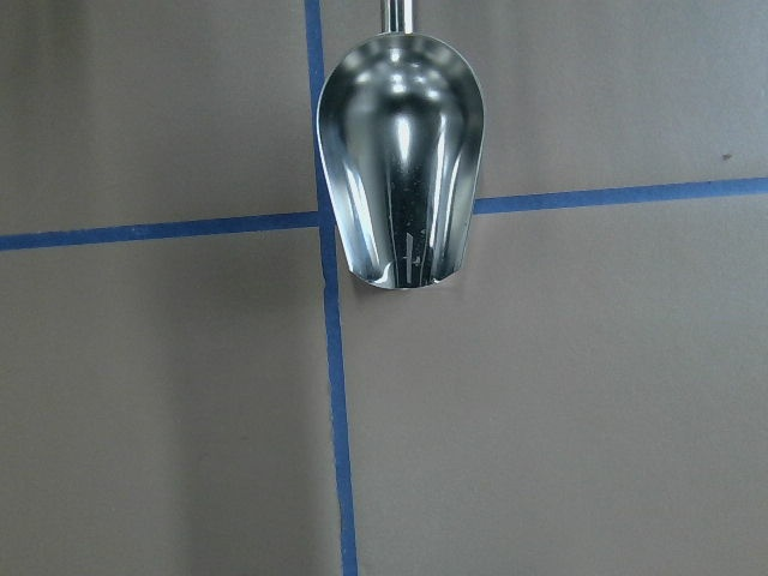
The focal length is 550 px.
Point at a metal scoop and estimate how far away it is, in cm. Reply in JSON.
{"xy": [400, 169], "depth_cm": 32.7}
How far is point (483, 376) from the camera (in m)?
0.356
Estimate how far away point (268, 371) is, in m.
0.359
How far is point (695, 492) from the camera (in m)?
0.352
